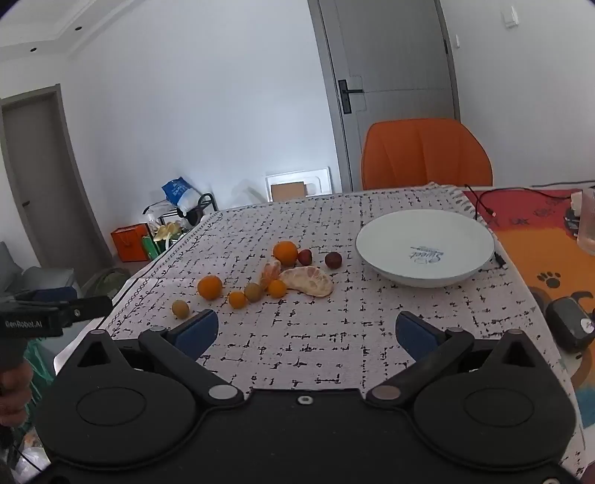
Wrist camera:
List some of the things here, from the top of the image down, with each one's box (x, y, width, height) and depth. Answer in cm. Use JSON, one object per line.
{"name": "gray door", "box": [319, 0, 135, 190], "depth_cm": 145.7}
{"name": "orange chair", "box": [361, 119, 132, 71], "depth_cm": 87.7}
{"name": "blue plastic bag", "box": [162, 177, 38, 39], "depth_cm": 197.0}
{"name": "brown cardboard box", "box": [271, 182, 35, 20], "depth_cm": 197.8}
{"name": "white round plate", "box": [356, 209, 138, 79], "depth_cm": 40.6}
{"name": "orange box", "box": [111, 224, 38, 38], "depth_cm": 231.0}
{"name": "orange fruit", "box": [273, 241, 25, 26], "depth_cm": 43.1}
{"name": "small brown fruit", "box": [298, 249, 14, 17], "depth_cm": 43.5}
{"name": "small brown fruit", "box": [325, 252, 17, 18], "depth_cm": 41.0}
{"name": "peeled citrus segment", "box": [259, 258, 22, 32], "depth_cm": 39.7}
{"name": "peeled citrus segment", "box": [279, 266, 54, 31], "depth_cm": 37.7}
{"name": "orange fruit", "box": [197, 275, 26, 26], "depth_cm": 39.0}
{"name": "orange fruit", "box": [268, 280, 19, 19], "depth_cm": 37.2}
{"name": "small brown fruit", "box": [244, 282, 19, 21], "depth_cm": 37.3}
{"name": "orange fruit", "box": [228, 291, 19, 18], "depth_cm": 36.8}
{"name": "small brown fruit", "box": [171, 300, 19, 19], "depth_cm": 36.3}

